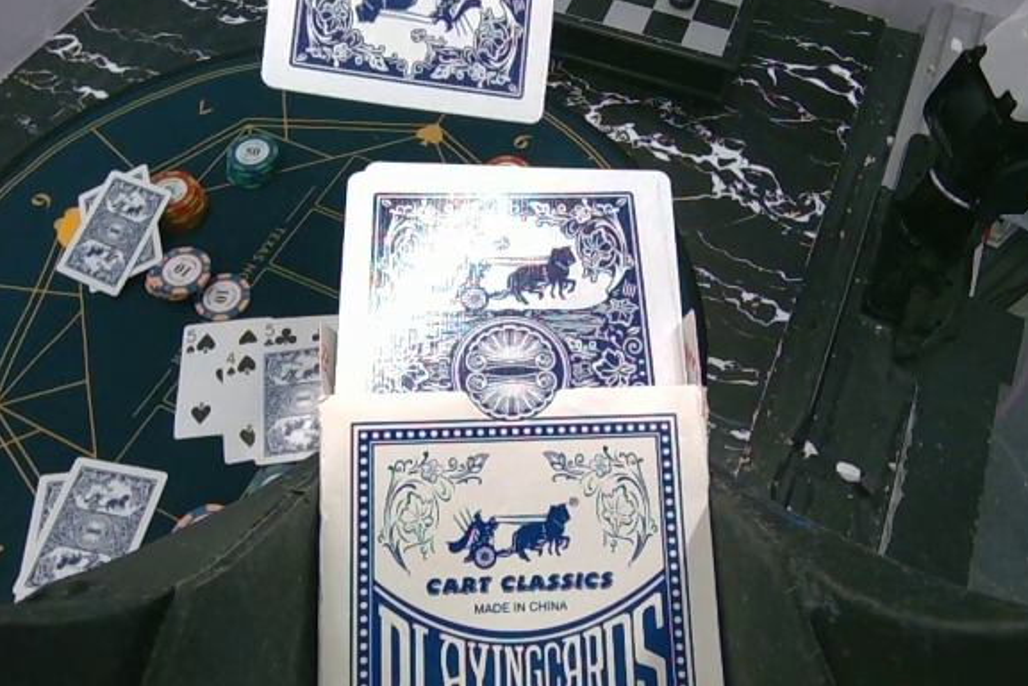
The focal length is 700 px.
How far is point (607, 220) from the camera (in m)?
0.140
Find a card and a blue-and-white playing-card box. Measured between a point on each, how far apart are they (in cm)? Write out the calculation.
Card: at (398, 24), depth ≈ 16.2 cm
Blue-and-white playing-card box: at (522, 602), depth ≈ 11.1 cm
Difference in the image plane ≈ 12.2 cm
Depth difference = 16.2 - 11.1 = 5.1 cm
Total distance = sqrt(difference in the image plane^2 + depth difference^2) = sqrt(12.2^2 + 5.1^2) = 13.2 cm
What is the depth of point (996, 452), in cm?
47.8
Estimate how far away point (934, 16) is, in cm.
68.1
